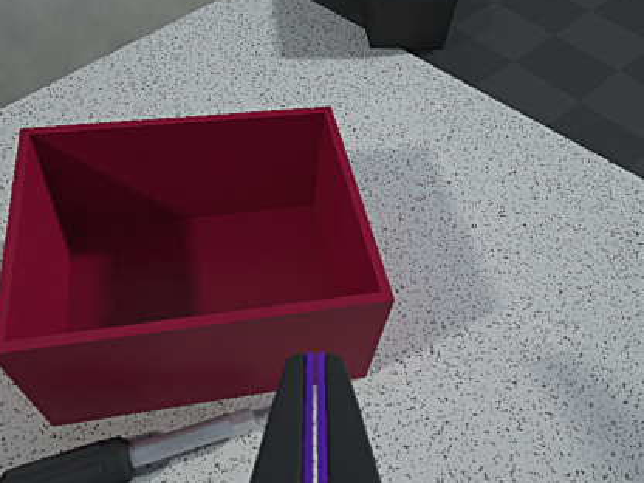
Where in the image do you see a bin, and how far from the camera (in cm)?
(178, 256), 29.7 cm

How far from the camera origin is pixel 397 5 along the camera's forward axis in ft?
1.33

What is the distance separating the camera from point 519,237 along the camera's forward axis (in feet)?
1.08

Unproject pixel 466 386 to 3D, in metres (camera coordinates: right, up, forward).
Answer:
(0.070, -0.070, 0.270)

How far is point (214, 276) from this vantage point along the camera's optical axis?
0.956 ft

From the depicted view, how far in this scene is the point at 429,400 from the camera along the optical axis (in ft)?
0.86

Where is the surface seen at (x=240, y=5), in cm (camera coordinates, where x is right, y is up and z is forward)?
(-6.5, 18.7, 45.2)

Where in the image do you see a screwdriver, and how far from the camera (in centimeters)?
(101, 466), 21.3 centimeters

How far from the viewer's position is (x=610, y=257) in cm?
32.7

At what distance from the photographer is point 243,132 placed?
0.894 ft

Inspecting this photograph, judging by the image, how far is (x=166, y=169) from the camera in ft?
0.92

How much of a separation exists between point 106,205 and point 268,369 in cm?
12.8

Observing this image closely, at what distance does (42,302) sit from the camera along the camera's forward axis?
9.23 inches

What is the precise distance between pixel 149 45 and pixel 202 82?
57 mm
